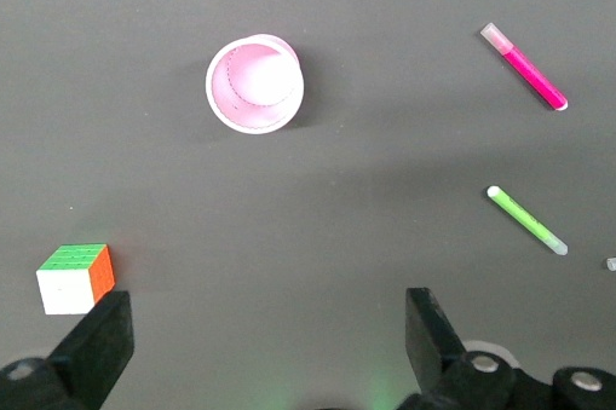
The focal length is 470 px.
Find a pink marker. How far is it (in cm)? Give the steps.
Location: (527, 65)
Edge pixels: (486, 26), (565, 108)
Size in the image = sqrt((565 - 486)**2 + (108 - 26)**2) = 114 px
True size ~ 13.1 cm
Depth = focal length * true size / size in the image = 470 * 13.1 / 114 = 54.0 cm
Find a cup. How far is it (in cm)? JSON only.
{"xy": [254, 85], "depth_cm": 52.6}
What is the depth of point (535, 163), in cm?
55.6
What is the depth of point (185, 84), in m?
0.531
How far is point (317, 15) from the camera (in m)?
0.507
